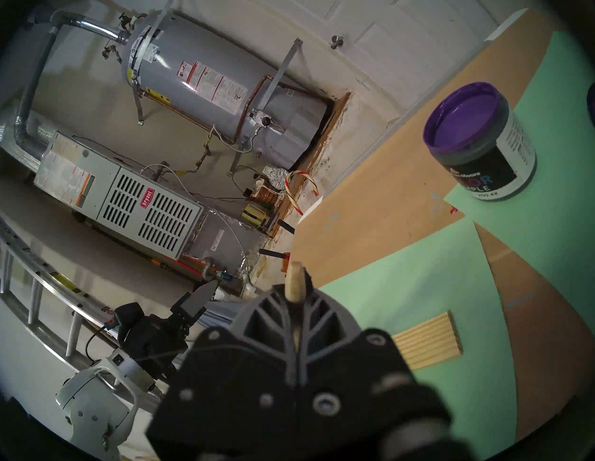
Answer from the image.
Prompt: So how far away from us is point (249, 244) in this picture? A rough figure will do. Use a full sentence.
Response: Measured from the camera, point (249, 244) is 1.6 m away.

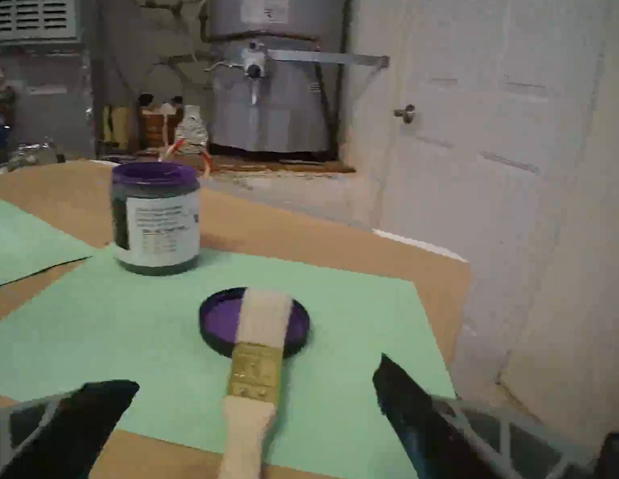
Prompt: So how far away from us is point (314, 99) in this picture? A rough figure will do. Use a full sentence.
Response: Measured from the camera, point (314, 99) is 1.8 m away.

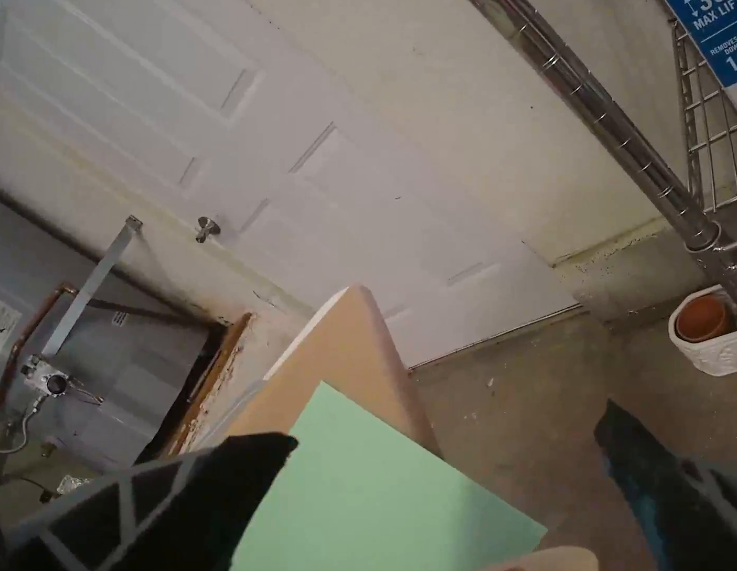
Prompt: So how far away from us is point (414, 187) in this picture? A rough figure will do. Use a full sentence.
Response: Measured from the camera, point (414, 187) is 1.2 m away.

